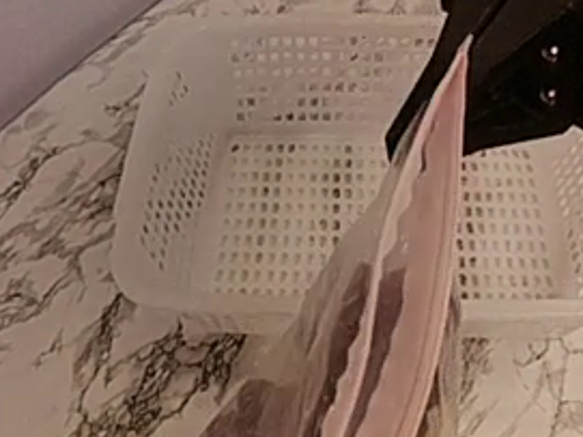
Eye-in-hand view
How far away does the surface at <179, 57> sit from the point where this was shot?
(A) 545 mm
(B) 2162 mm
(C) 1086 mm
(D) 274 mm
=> (A)
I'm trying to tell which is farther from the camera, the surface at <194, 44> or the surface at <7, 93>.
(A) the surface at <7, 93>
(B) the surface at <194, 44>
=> (A)
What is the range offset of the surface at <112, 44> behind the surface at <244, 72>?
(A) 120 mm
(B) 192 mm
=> (A)
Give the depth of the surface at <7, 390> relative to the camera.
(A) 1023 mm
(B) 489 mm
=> (B)
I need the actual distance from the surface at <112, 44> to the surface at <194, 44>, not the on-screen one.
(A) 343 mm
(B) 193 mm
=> (B)
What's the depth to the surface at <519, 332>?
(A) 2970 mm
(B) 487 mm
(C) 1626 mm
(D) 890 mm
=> (B)
